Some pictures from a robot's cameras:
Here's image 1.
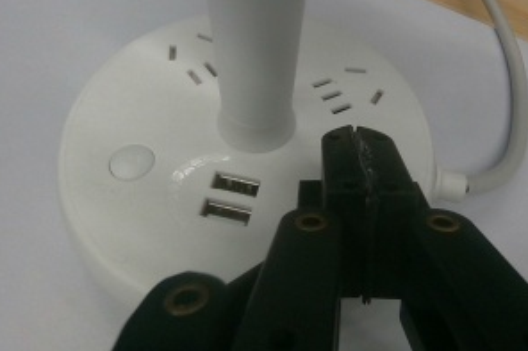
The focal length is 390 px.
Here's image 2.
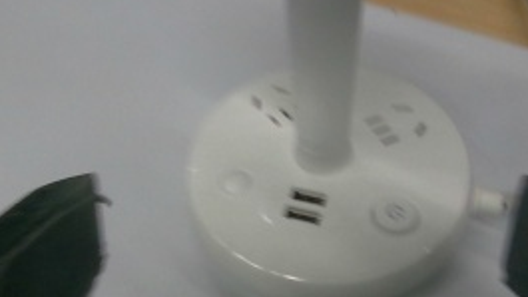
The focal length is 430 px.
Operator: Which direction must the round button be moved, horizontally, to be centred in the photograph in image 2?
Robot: Left.
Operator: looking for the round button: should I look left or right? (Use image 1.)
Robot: Left.
